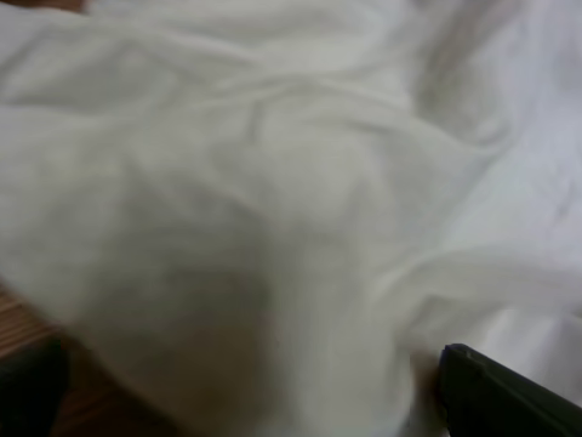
<question>Measure the straight-line distance from the surface at (x=83, y=351) to the surface at (x=434, y=208). Measure in centimetres.</question>
<answer>14.0 centimeters</answer>
<question>Checking: how far is the surface at (x=488, y=362) from my camera right now? Measure in centimetres.</question>
<answer>8.6 centimeters</answer>
<question>Is the surface at (x=519, y=115) nearer to the camera than the surface at (x=83, y=351), or the other way round?</question>
<answer>the surface at (x=83, y=351)</answer>
<question>Report the depth value at the surface at (x=434, y=208). Measure in centimetres.</question>
<answer>16.2 centimeters</answer>
<question>What is the distance between the camera and the surface at (x=563, y=256)? Measure in centimetres.</question>
<answer>16.6 centimeters</answer>
<question>Figure out the depth difference between the surface at (x=515, y=140) and the closer surface at (x=264, y=285)
Measure in centimetres.</question>
<answer>3.8 centimeters</answer>
